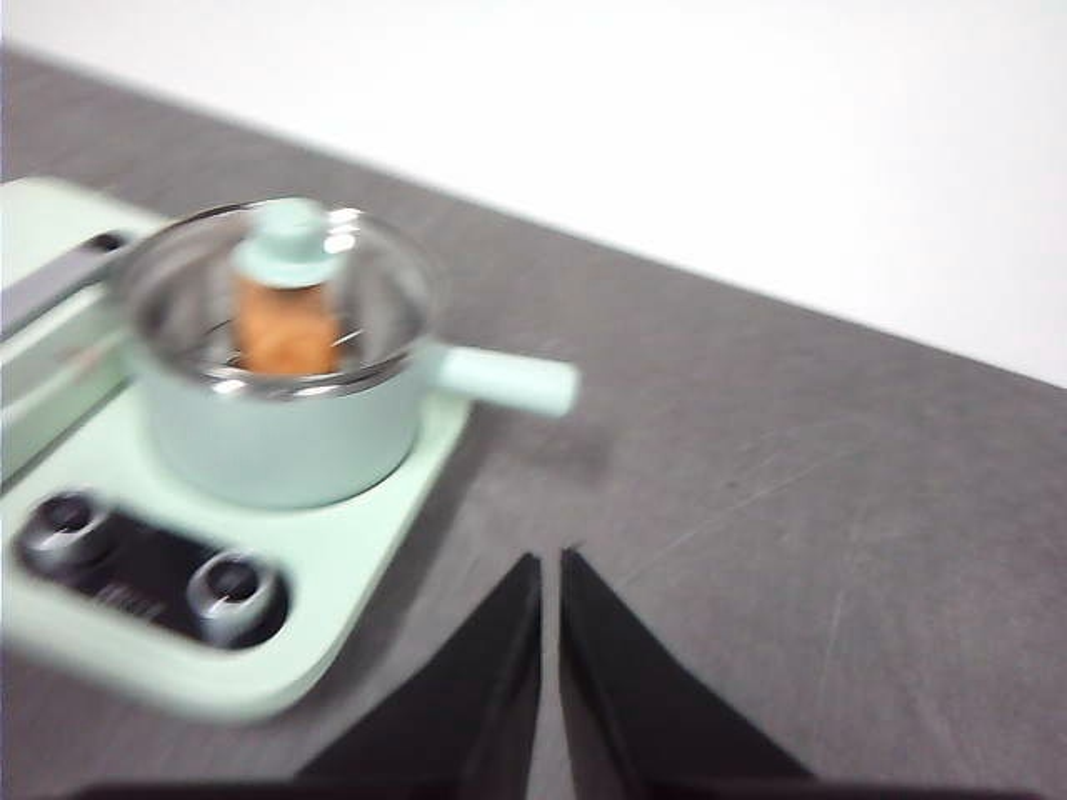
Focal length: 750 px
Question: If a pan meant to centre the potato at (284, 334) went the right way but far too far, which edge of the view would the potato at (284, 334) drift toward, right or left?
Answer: Right.

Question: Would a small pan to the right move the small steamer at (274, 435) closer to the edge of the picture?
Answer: Yes.

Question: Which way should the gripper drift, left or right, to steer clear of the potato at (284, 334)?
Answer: Right.

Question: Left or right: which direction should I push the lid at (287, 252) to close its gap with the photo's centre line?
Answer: Right.

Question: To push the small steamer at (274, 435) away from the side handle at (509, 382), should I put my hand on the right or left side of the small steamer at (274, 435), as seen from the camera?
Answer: Right.

